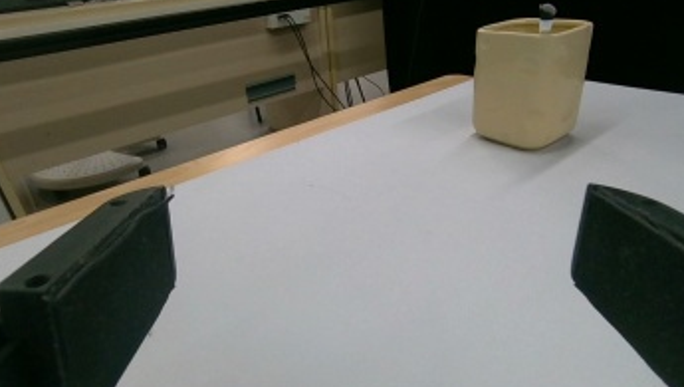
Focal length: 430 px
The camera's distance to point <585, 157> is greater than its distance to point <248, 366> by 17.3 centimeters.
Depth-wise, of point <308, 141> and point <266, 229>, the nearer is point <266, 229>.
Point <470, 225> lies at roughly 31.9 centimeters from the camera.
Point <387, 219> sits 33.4 centimeters from the camera.
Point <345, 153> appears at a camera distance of 45.0 centimeters.
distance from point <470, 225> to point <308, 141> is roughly 22.9 centimeters
